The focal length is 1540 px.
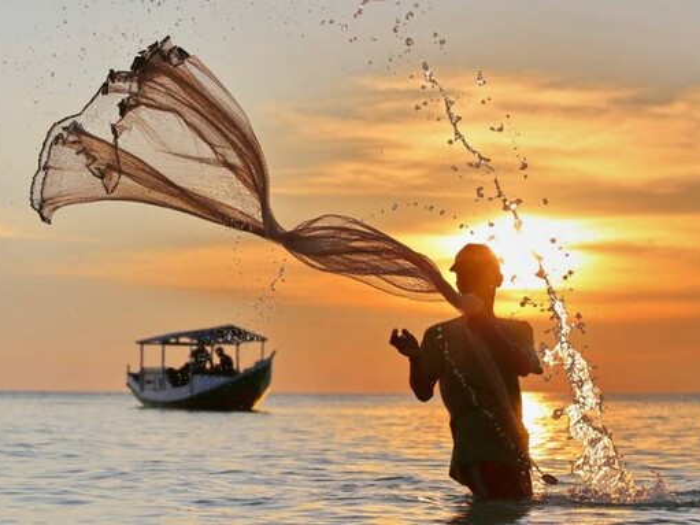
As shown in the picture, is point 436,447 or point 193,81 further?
point 436,447

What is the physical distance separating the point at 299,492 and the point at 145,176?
574cm

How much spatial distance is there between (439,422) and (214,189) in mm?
43048

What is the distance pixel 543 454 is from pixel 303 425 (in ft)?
81.3

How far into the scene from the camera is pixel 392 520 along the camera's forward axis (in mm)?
12254

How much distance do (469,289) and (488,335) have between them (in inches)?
14.3

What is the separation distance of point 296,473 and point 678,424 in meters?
35.1

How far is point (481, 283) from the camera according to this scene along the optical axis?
10626 mm

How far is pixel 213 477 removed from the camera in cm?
1899

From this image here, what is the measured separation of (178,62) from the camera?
10.9 m

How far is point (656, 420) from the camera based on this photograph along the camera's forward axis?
59363mm

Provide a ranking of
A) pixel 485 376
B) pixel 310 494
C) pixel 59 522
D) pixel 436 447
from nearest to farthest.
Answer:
1. pixel 485 376
2. pixel 59 522
3. pixel 310 494
4. pixel 436 447

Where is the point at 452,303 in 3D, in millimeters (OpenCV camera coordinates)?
(726, 290, 10874)

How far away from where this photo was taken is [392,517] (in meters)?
12.5

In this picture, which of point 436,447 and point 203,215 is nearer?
point 203,215

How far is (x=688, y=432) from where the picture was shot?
42558 millimetres

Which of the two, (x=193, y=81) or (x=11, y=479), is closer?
(x=193, y=81)

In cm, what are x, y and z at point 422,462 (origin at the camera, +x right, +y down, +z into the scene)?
(108, 298, 2290)

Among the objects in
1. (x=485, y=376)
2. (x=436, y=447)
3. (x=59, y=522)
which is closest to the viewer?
(x=485, y=376)

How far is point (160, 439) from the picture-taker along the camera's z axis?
33182 millimetres

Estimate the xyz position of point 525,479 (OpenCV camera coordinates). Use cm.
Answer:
(124, 153, 1091)

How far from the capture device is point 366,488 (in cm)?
1631

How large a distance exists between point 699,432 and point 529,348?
3333 cm
